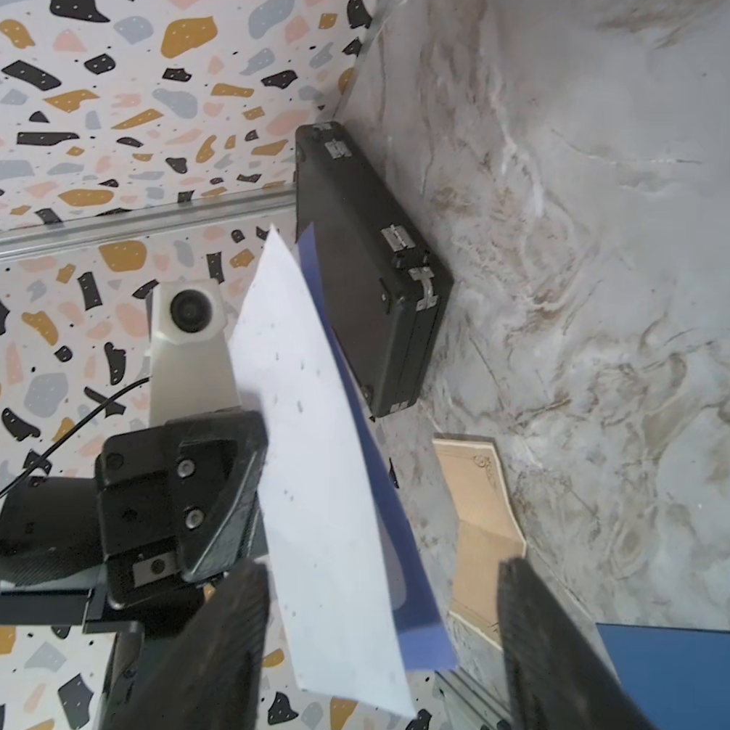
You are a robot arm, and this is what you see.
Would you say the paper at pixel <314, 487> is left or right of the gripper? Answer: left
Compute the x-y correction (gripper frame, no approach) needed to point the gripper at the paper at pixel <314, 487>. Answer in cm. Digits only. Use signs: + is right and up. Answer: -2.3, -2.8
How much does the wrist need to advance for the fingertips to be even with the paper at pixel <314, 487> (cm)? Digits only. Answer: 5.0
